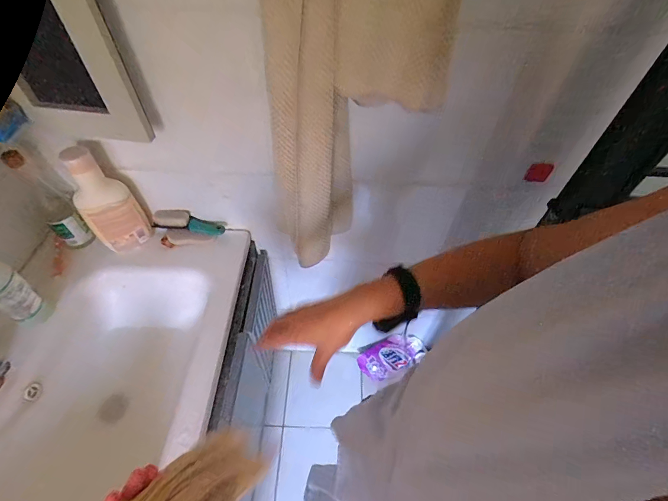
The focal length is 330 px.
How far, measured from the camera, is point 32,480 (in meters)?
0.577

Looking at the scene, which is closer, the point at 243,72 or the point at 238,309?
the point at 243,72

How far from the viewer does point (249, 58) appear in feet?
1.673

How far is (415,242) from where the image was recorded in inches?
37.80

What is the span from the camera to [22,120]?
598mm

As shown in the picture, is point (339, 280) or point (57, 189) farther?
point (339, 280)

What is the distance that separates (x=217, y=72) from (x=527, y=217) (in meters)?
0.750

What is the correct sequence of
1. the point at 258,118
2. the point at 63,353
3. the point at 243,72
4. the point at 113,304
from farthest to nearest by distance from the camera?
1. the point at 113,304
2. the point at 63,353
3. the point at 258,118
4. the point at 243,72

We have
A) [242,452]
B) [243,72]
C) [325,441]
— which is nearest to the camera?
[242,452]

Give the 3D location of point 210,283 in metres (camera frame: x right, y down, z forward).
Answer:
(-0.317, 0.086, 0.861)

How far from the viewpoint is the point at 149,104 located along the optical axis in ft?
2.038

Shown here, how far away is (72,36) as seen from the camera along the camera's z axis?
0.479 metres

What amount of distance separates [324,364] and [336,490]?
17.9cm

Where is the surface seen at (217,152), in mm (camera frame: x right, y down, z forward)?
(-239, -201, 687)

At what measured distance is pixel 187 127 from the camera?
0.651m

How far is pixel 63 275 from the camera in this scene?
0.776 m

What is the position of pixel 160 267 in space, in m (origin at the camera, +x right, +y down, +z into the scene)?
(-0.422, 0.042, 0.814)

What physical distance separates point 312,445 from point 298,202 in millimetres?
1004

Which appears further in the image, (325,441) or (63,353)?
(325,441)

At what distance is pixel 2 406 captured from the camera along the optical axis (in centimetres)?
60.5

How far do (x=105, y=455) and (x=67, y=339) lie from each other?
0.810ft

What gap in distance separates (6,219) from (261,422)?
0.933 m

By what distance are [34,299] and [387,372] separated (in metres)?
1.134
